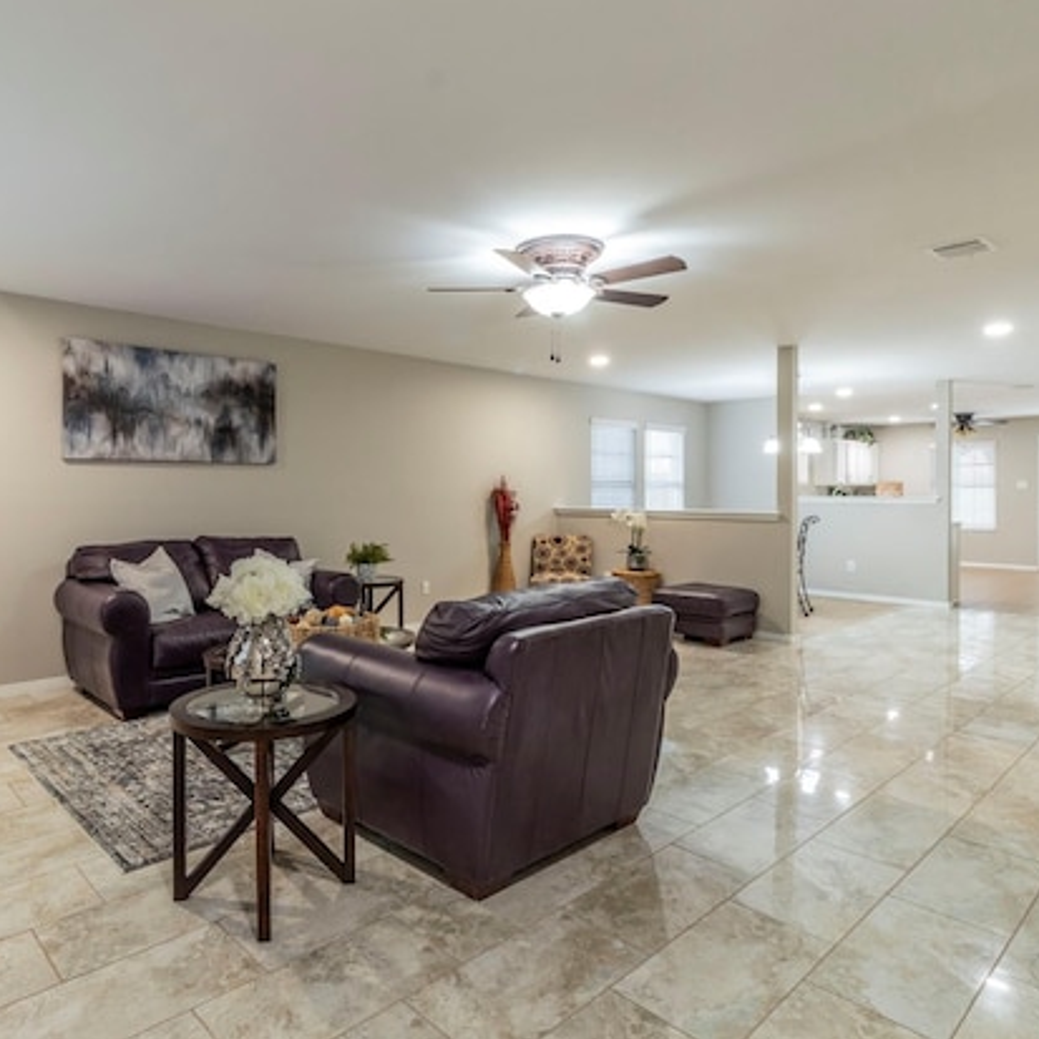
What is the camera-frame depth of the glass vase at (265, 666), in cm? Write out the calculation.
Edge pixels: (269, 617), (269, 715)
Real size parallel to the image plane ≈ 30.5 cm
Size in pixels = 715 - 617 = 98 px
Focal length ≈ 770 px
Depth = focal length · real size / size in pixels = 770 · 30.5 / 98 = 239.6 cm
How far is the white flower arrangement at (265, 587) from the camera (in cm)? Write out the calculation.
Edge pixels: (207, 598), (311, 598)
Real size parallel to the image plane ≈ 31.6 cm
Size in pixels = 311 - 207 = 104 px
Depth = focal length · real size / size in pixels = 770 · 31.6 / 104 = 234.0 cm
